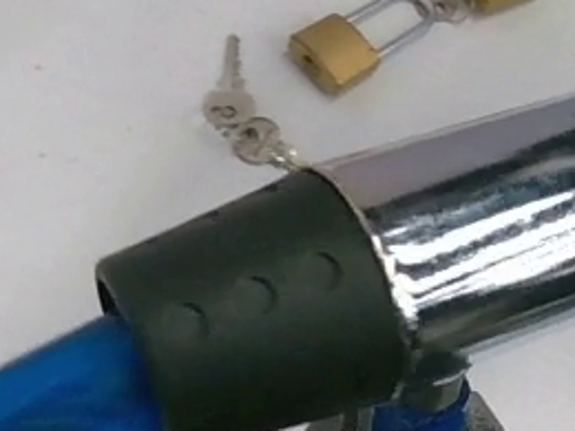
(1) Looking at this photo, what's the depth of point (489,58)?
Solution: 39.5 cm
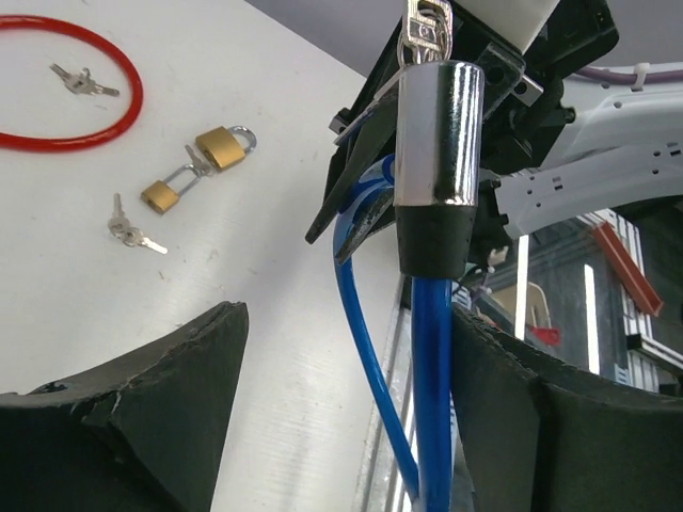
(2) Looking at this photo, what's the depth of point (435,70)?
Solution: 11.7 cm
